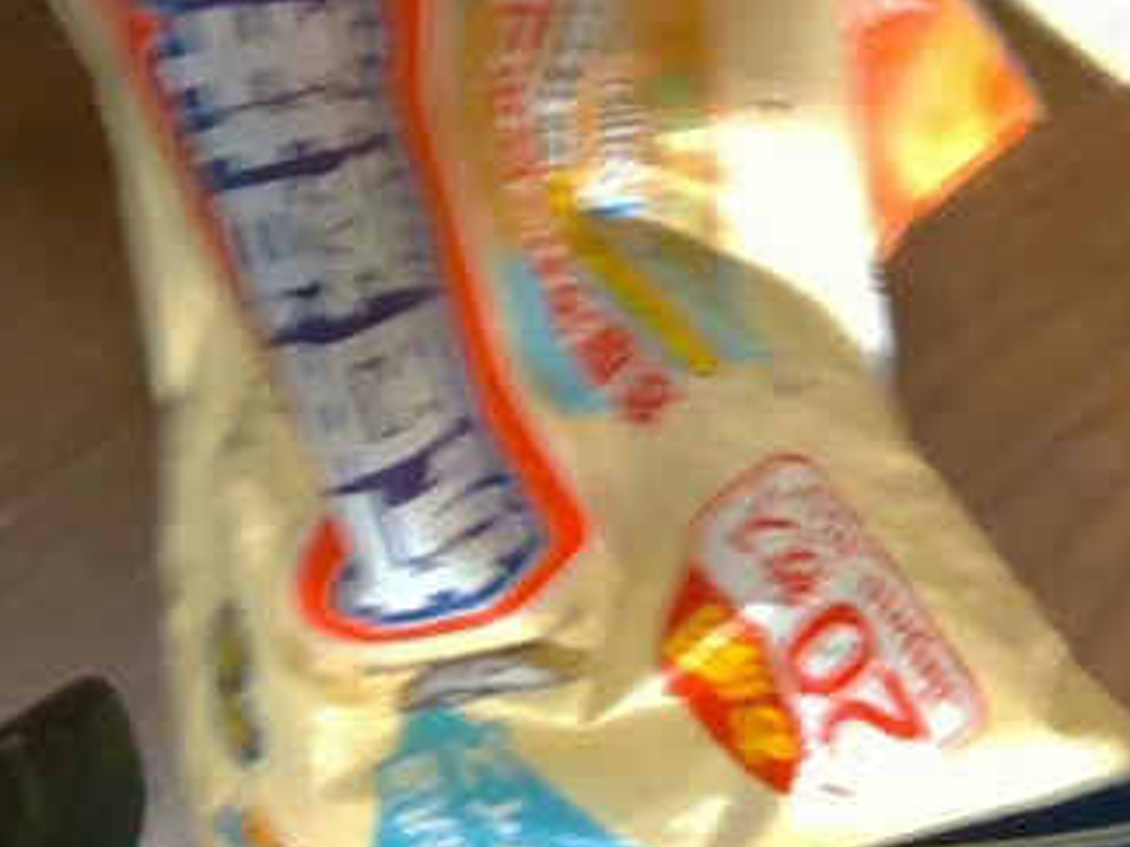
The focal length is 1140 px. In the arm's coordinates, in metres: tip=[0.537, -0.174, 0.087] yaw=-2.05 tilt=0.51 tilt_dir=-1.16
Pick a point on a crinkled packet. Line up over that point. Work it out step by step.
Crinkled packet: at (624, 659)
Going straight down, the gripper lands at: (563, 619)
Gap right in the picture ≈ 0.008 m
Gap up in the picture ≈ -0.006 m
Picture right, in the arm's axes = (cos(yaw), sin(yaw)) = (cos(-2.05), sin(-2.05)) = (-0.461, -0.887)
Picture up, in the arm's axes = (-sin(yaw), cos(yaw)) = (0.887, -0.461)
Move = gap right * picture right + gap up * picture up = 0.008 * (-0.461, -0.887) + (-0.006) * (0.887, -0.461) = (-0.009, -0.004) m
Target = tip + move = (0.537, -0.174) + (-0.009, -0.004) = (0.528, -0.178) m
Distance to move = sqrt((-0.009)^2 + (-0.004)^2) = 0.010 m
Lined up before moving (within 0.02 m)? 0.010 < 0.02, so yes
